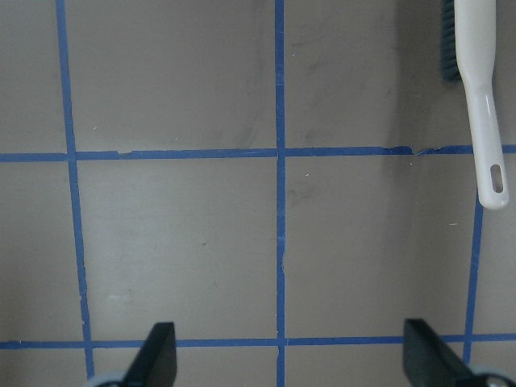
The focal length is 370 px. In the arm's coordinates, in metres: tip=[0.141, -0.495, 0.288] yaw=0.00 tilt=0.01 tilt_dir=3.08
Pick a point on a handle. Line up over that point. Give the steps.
Handle: pixel (492, 177)
Where the gripper would land: (272, 219)
Offset right in the image ≈ 0.213 m
Offset up in the image ≈ 0.051 m
Image right, in the arm's axes = (cos(yaw), sin(yaw)) = (cos(0.00), sin(0.00)) = (1.000, 0.000)
Image up, in the arm's axes = (-sin(yaw), cos(yaw)) = (0.000, 1.000)
Move = offset right × image right + offset up × image up = 0.213 × (1.000, 0.000) + 0.051 × (0.000, 1.000) = (0.213, 0.051) m
Goal = tip + move = (0.141, -0.495) + (0.213, 0.051) = (0.354, -0.444) m
Distance to move = √(0.213² + 0.051²) = 0.219 m
Already lined up (within 0.02 m)? 0.219 ≥ 0.02, so no
